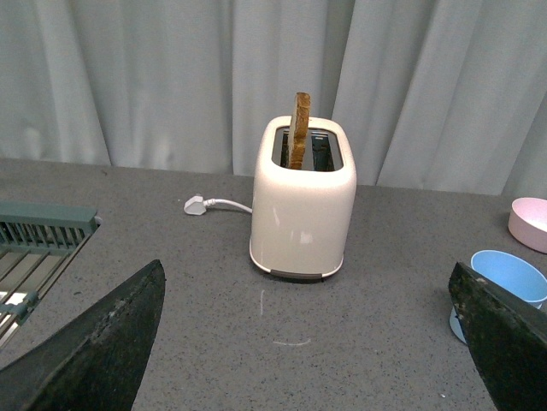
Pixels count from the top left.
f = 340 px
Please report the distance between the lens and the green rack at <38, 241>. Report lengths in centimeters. Around 60.6 cm.
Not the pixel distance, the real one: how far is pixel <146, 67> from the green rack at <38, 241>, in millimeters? 369 mm or so.
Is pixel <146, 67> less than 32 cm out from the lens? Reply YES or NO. NO
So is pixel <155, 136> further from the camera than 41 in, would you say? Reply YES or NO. NO
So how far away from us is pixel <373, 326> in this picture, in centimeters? Around 43.1 cm.
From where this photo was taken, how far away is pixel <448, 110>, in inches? Close to 24.6 in.
